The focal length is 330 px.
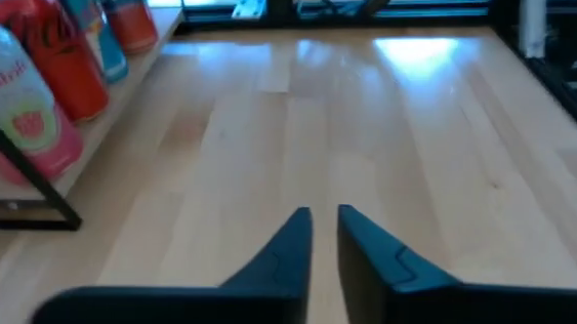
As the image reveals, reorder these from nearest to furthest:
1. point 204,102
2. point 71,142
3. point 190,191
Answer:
point 71,142 → point 190,191 → point 204,102

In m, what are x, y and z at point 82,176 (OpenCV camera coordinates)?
(-0.215, 0.016, 0.342)

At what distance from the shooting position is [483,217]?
11.39 inches

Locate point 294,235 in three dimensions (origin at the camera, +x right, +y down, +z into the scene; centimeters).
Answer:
(0.1, 1.8, 8.1)

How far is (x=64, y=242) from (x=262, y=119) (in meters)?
0.23

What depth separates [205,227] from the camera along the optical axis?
0.965 ft

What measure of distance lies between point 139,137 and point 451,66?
1.389 ft

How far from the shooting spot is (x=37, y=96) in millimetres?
240

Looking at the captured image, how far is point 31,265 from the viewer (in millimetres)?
273

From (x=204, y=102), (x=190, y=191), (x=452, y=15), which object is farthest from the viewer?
(x=452, y=15)

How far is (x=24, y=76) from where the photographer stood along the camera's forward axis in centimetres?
22.8

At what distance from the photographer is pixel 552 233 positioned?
10.88 inches

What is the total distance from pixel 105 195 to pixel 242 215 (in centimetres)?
14.2

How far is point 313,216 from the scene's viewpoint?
0.976 feet

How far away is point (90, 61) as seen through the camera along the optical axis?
0.32 m

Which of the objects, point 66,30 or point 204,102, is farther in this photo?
point 204,102

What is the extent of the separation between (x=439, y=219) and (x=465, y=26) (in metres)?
0.41

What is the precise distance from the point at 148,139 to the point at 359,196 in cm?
24.4

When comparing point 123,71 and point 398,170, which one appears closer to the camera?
point 398,170

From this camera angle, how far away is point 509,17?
524mm

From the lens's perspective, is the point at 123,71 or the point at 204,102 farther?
the point at 204,102

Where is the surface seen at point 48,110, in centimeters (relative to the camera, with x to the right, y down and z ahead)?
(-18.4, -4.0, 25.1)

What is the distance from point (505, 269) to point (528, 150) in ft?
0.50
